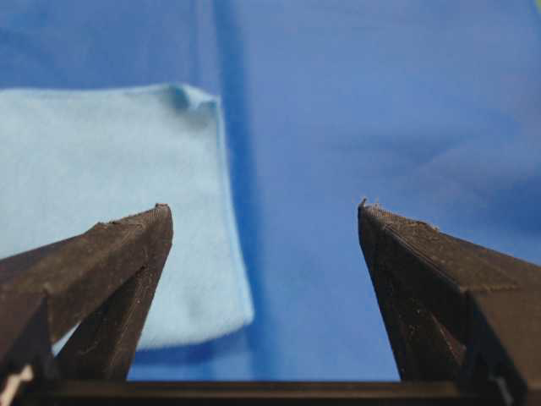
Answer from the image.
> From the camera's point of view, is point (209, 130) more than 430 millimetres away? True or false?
false
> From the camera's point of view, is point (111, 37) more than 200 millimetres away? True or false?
true
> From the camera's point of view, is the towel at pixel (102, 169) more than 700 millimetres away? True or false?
false
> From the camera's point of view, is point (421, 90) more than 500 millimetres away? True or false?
false
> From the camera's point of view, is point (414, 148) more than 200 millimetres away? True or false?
true
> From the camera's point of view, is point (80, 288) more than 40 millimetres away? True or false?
true
